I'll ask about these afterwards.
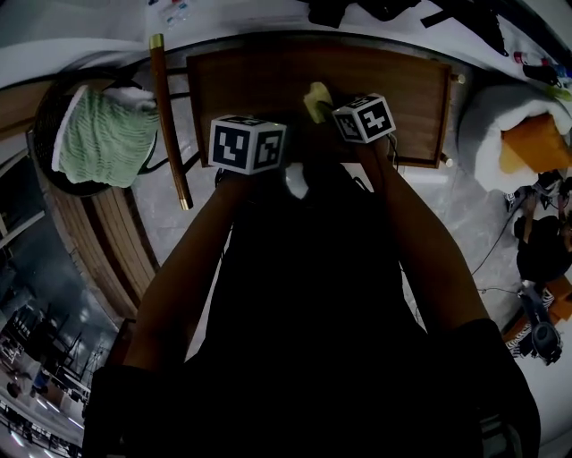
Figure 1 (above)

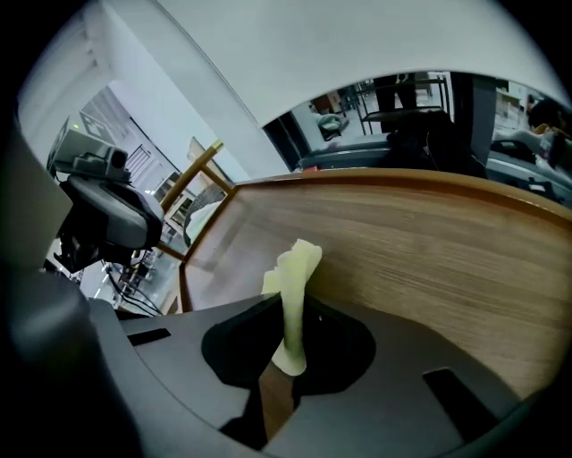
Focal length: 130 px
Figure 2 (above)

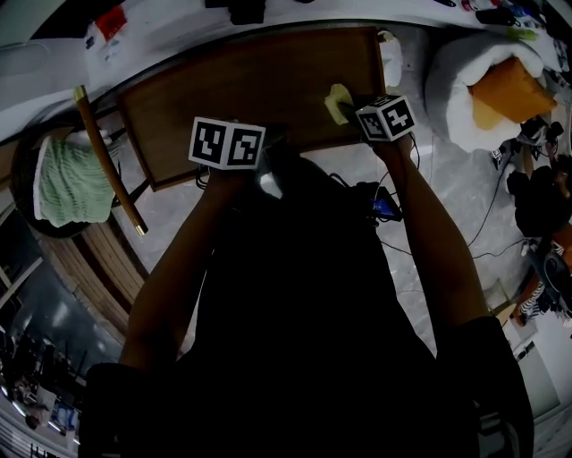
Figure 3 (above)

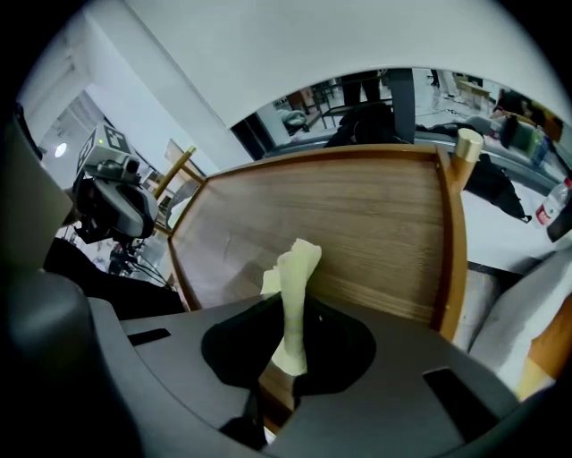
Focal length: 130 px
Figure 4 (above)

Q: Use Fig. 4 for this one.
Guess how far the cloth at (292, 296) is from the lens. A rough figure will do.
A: 9 centimetres
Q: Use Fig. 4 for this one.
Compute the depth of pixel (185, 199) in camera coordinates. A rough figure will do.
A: 92 centimetres
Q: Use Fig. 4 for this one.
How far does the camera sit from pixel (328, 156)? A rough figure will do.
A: 17 centimetres
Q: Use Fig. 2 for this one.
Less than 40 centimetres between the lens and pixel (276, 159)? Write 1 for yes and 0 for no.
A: 0
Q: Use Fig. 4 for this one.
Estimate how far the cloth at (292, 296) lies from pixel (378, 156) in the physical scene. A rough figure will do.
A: 18 centimetres
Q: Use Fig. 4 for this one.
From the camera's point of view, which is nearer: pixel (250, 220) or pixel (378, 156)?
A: pixel (378, 156)
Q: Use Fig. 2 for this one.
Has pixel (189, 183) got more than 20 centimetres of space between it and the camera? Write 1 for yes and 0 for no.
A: 1
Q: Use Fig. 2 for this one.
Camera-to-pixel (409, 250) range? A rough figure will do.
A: 8 centimetres
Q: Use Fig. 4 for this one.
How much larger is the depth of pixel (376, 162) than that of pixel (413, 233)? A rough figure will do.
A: 5 centimetres
